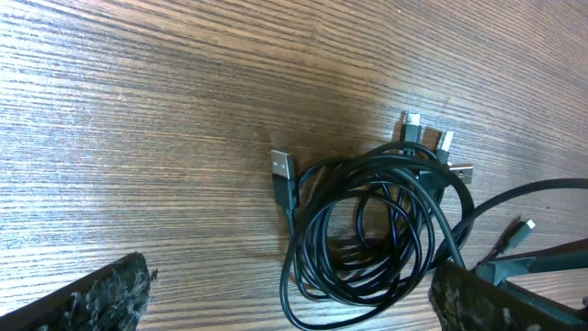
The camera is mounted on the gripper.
- Is the coil located at (368, 233) located at the right of the gripper, in this picture?
- yes
- if the hand moves 4.6 cm straight ahead, does it still fall short of the coil located at (368, 233)
- yes
